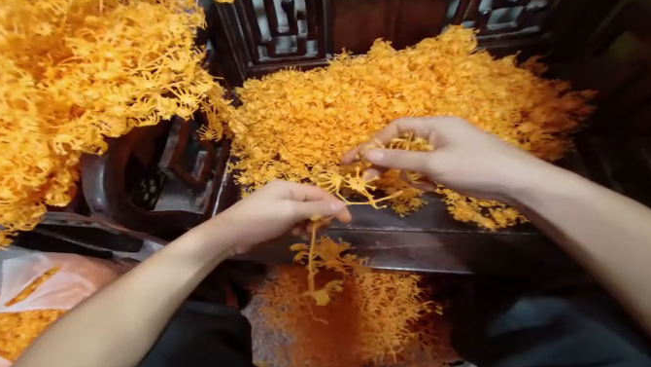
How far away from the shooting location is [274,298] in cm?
64.5

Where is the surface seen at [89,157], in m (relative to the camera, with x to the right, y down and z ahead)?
(-0.223, -0.033, 0.256)

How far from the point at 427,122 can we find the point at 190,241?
0.783 ft

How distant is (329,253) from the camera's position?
0.408 metres

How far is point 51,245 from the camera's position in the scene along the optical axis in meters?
0.724

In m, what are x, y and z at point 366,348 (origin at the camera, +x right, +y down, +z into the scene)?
(0.074, 0.391, 0.536)

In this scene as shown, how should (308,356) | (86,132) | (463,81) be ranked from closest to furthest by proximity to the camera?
1. (86,132)
2. (463,81)
3. (308,356)

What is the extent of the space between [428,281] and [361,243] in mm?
239

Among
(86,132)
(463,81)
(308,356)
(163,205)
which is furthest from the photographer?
(163,205)

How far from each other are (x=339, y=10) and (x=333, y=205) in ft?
1.508

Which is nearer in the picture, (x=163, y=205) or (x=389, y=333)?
(x=389, y=333)

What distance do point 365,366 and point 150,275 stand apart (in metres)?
0.534

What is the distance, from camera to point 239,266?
659 mm

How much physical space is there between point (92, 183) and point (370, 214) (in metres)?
0.451

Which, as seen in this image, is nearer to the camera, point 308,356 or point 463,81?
point 463,81

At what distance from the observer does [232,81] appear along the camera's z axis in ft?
2.028

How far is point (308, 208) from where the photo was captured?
0.864 ft

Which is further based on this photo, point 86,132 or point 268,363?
point 268,363

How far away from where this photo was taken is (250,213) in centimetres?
23.4

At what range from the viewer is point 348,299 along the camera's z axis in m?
0.531

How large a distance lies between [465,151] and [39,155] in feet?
1.140

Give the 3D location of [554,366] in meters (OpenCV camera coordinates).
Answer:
(0.191, 0.208, 0.284)

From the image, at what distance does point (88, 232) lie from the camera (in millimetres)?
590
